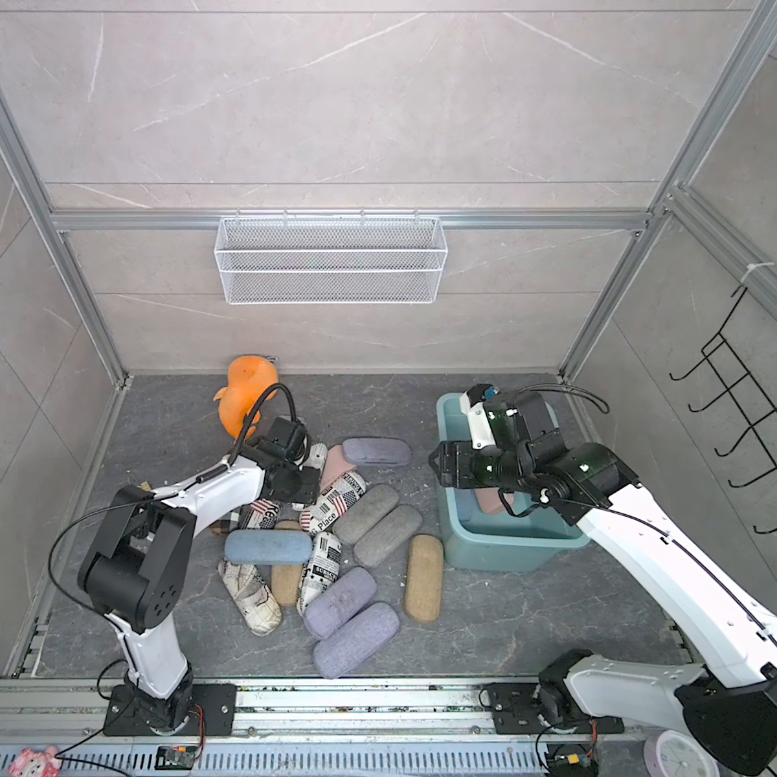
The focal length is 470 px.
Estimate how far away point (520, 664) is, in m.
0.80
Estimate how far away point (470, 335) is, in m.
1.19
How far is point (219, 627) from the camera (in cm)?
83.7
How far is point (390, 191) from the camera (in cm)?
91.1
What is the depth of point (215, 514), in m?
0.58
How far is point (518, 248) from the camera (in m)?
1.00
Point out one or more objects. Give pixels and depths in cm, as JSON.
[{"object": "newspaper print case", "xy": [324, 567], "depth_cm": 85.9}, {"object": "grey fabric glasses case", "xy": [395, 529], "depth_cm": 91.6}, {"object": "white wire mesh basket", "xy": [259, 265], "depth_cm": 90.1}]
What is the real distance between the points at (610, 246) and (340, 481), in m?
0.76
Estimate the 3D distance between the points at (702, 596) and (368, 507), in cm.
58.1
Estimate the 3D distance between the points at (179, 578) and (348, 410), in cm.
70.7
